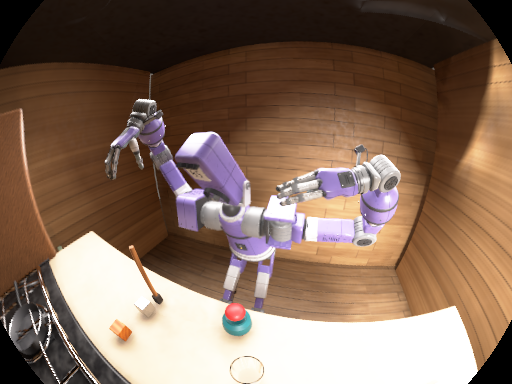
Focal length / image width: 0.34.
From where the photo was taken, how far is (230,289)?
920 mm

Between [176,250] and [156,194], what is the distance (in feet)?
2.635

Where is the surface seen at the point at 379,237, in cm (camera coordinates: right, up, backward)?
(137.0, -50.5, -152.4)

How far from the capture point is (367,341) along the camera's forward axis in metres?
0.299

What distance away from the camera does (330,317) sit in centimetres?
113.9

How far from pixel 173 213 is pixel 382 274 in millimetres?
2875

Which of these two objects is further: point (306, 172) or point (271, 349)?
point (306, 172)

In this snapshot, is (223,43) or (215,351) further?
(223,43)

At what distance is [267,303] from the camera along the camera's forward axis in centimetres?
135.9

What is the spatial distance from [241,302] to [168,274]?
0.898 m

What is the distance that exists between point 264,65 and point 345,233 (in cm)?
155.9

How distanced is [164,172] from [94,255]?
0.646 metres

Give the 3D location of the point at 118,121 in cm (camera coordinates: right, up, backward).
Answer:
(-148.6, 76.2, -133.4)

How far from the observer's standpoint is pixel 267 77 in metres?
1.349

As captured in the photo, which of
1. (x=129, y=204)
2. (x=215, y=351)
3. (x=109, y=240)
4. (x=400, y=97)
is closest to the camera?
(x=215, y=351)

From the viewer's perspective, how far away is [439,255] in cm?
79.0

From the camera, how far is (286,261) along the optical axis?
1908mm

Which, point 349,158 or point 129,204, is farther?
point 129,204

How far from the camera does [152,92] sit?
1.728 m

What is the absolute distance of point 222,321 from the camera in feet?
1.298

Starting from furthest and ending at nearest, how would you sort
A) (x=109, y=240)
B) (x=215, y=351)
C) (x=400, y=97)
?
(x=109, y=240) → (x=400, y=97) → (x=215, y=351)

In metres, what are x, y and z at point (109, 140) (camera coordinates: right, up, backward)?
(-1.525, 0.536, -1.279)

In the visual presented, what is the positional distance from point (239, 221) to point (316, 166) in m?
1.132
